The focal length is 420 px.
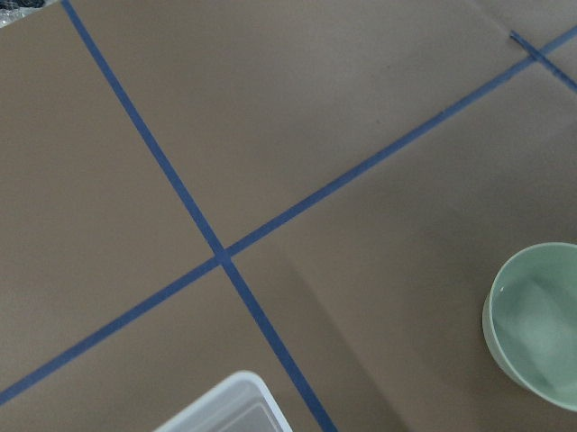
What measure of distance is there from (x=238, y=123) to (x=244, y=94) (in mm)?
38

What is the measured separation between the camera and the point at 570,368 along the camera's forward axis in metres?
0.331

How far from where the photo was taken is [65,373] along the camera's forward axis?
0.344m

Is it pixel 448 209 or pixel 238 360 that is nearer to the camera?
pixel 238 360

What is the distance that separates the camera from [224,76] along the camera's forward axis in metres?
0.458

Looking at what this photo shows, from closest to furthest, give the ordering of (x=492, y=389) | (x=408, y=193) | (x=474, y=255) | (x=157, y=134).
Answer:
(x=492, y=389)
(x=474, y=255)
(x=408, y=193)
(x=157, y=134)

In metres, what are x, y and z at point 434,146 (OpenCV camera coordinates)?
(0.143, -0.071, 0.414)

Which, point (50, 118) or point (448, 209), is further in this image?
point (50, 118)

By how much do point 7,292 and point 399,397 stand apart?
0.348m

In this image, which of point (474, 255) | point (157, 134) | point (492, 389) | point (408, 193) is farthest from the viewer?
point (157, 134)

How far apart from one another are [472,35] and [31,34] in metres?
0.510

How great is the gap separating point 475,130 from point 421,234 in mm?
128

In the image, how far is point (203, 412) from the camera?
0.305 meters

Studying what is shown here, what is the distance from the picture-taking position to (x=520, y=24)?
47.1 cm

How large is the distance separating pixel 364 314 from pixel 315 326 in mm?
43

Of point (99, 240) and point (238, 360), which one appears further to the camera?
point (99, 240)

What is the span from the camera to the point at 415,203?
1.286 ft

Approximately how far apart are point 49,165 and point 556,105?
52.0cm

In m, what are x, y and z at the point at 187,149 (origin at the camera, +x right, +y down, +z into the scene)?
(-0.102, -0.069, 0.423)

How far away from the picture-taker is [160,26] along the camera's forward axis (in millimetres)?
489

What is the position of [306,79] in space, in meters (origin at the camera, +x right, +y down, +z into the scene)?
(0.018, -0.150, 0.452)

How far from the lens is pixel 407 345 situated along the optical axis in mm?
343

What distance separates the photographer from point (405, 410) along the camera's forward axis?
32.4cm
